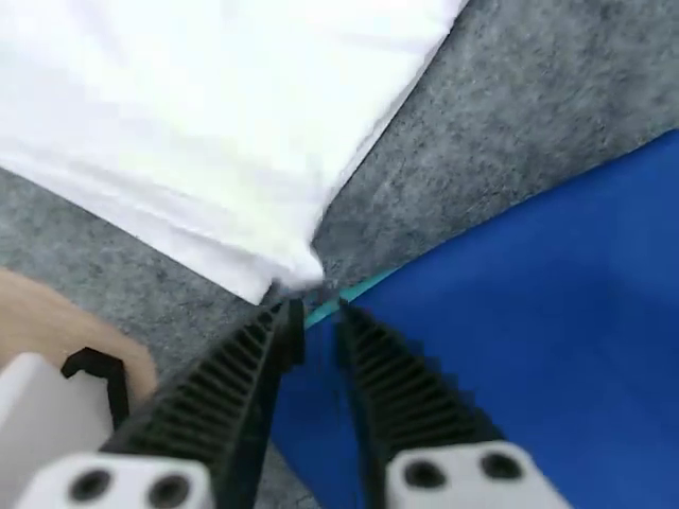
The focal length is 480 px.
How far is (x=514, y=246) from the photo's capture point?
5.69 inches

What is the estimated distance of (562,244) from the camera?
14.6cm

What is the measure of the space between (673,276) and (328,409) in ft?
0.383

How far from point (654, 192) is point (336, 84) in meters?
0.102

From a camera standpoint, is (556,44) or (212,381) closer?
(212,381)

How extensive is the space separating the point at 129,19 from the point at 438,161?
0.099 m

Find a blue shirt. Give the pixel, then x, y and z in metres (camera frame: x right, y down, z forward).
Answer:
[532,318], at (0.062, 0.022, 0.151)

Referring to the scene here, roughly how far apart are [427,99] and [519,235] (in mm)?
50

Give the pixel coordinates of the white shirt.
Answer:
(211,127)

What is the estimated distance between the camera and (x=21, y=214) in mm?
142

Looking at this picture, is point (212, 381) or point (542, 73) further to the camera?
point (542, 73)

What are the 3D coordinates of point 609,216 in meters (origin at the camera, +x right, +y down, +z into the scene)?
(0.084, -0.010, 0.147)

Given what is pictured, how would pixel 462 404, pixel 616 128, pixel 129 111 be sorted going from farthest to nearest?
pixel 616 128, pixel 129 111, pixel 462 404

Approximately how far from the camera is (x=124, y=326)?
15.8 centimetres

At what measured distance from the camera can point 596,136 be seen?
0.539 feet

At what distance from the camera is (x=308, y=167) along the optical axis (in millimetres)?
150

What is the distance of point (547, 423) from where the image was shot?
0.164 meters

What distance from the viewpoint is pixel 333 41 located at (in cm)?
13.8

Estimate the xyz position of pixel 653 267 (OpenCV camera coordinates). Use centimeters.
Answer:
(10.0, 0.6, 15.2)
